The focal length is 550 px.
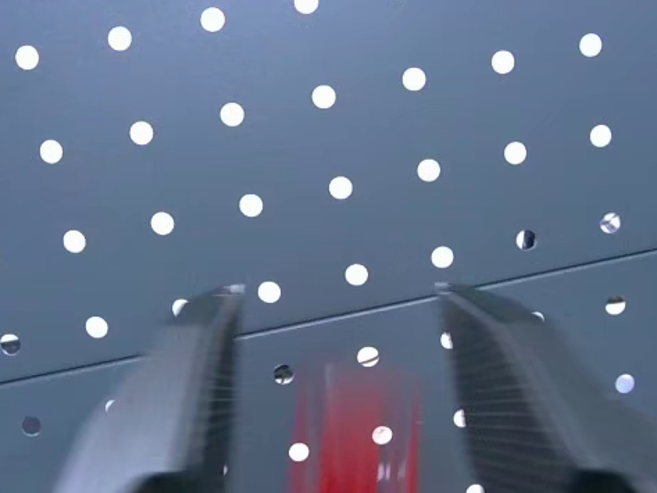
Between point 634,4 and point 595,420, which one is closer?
point 595,420

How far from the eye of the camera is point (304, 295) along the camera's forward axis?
0.491 feet

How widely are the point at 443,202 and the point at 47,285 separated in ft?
0.358

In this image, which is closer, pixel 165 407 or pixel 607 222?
pixel 165 407

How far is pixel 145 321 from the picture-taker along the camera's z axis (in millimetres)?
147

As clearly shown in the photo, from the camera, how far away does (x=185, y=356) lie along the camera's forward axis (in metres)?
0.073

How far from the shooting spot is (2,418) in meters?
0.145

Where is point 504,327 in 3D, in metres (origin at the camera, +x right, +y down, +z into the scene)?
(0.025, 0.011, 0.079)

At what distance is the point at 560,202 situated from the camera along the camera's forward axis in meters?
0.152

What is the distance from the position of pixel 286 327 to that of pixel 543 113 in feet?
0.294

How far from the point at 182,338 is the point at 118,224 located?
77mm

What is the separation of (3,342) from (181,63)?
0.295 ft

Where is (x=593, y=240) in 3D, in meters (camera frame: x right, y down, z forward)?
(0.072, -0.001, 0.154)

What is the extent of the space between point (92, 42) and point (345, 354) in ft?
0.351

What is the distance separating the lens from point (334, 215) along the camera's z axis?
0.148 metres

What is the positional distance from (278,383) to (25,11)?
120mm

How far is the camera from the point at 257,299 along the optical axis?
0.149 meters

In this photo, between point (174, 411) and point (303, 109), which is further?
point (303, 109)

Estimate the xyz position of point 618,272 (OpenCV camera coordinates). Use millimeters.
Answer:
(79, 7, 154)

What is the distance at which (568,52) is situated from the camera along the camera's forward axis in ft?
0.485

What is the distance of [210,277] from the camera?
147mm
